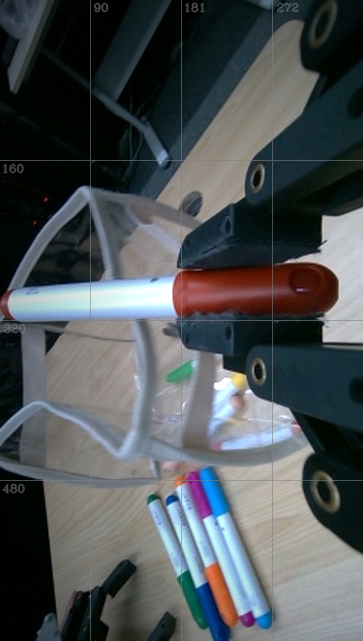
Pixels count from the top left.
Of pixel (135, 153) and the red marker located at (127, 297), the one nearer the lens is the red marker located at (127, 297).
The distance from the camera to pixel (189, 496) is 36.1 cm.
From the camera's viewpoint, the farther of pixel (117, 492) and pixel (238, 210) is pixel (117, 492).
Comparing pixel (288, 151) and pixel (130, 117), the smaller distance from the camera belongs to pixel (288, 151).
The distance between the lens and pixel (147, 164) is 182.8 cm.
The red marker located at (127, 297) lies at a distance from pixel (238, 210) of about 5.6 cm.
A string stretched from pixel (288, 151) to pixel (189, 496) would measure 37.7 cm.
